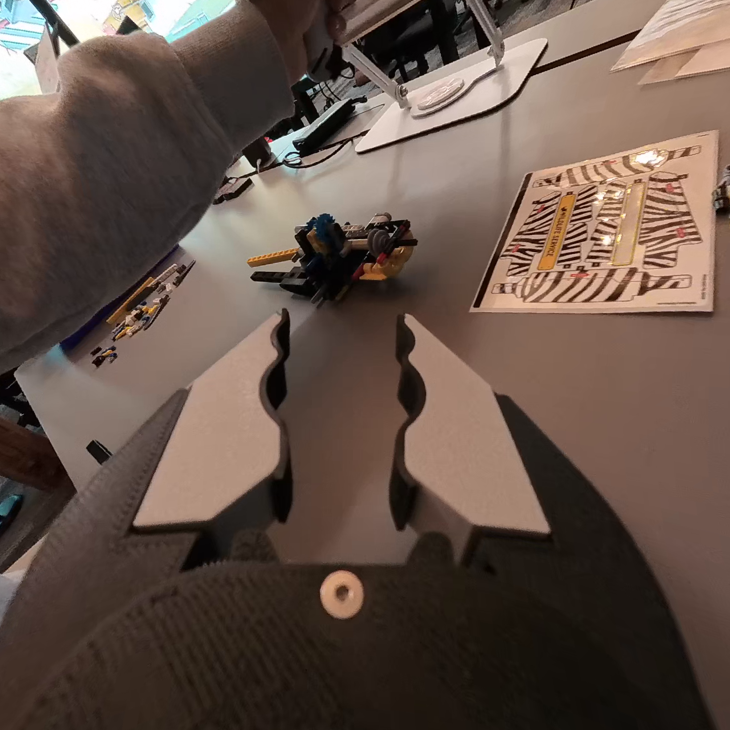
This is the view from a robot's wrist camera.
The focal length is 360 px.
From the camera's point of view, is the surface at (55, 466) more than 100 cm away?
yes
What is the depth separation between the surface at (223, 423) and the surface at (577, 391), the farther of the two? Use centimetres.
Looks like 8.5 cm.
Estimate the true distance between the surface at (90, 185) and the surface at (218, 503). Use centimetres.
Best guess: 21.6 cm.
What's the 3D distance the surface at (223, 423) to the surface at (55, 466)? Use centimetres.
Approximately 224.7 cm.
